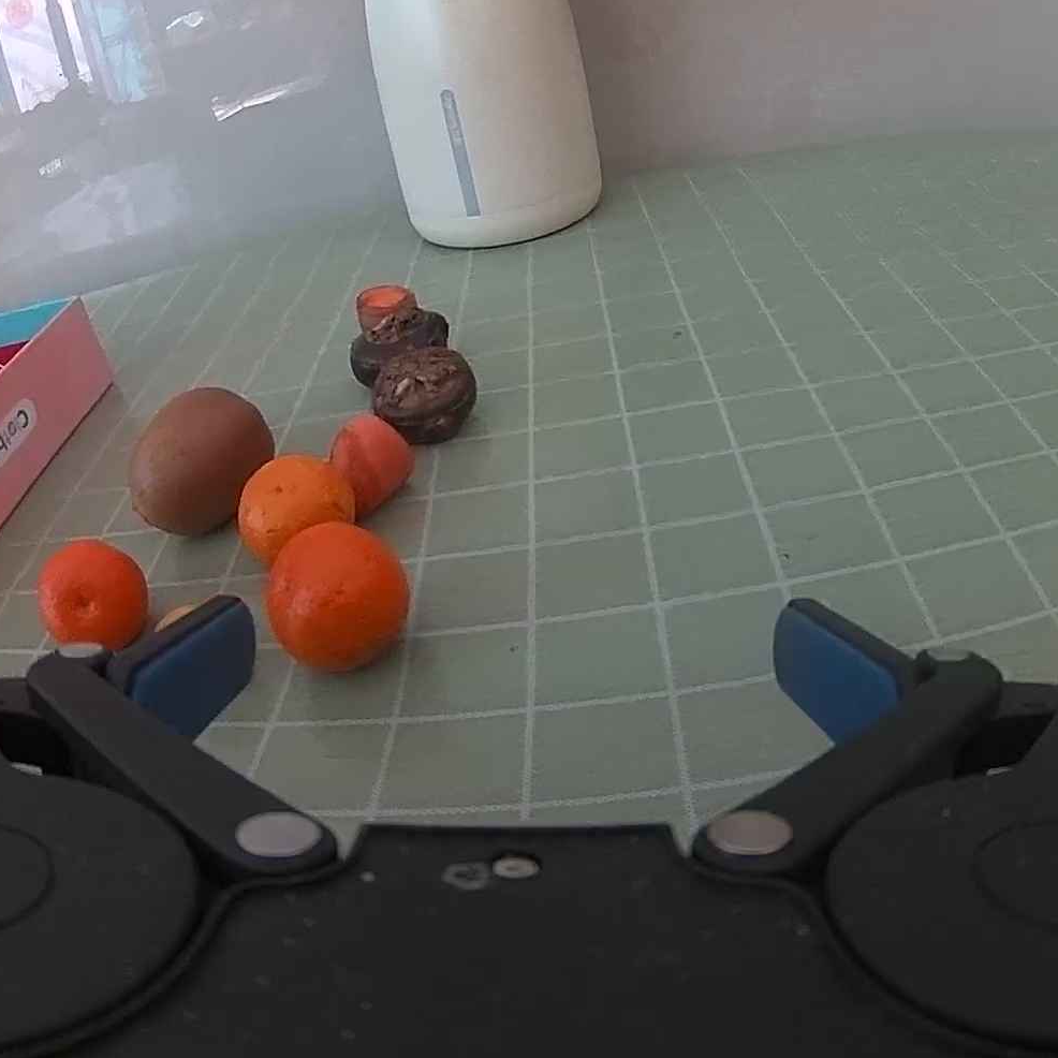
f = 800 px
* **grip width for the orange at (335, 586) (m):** 0.039
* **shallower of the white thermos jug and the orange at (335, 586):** orange
